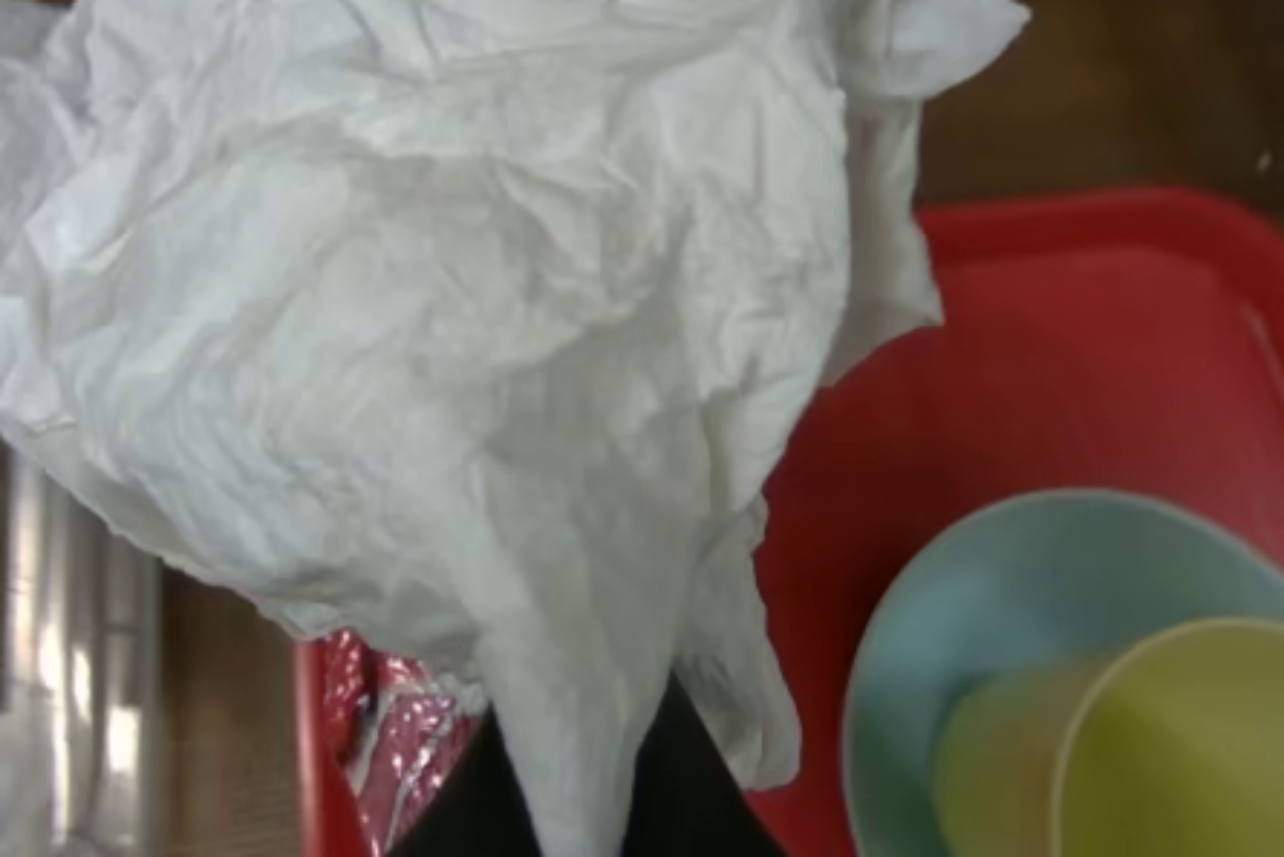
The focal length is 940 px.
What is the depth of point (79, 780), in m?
0.223
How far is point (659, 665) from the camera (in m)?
0.077
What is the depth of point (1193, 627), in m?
0.158
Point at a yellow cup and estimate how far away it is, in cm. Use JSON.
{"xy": [1224, 743], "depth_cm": 18.3}
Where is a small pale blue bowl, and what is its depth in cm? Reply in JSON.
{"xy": [1071, 569], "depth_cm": 22.1}
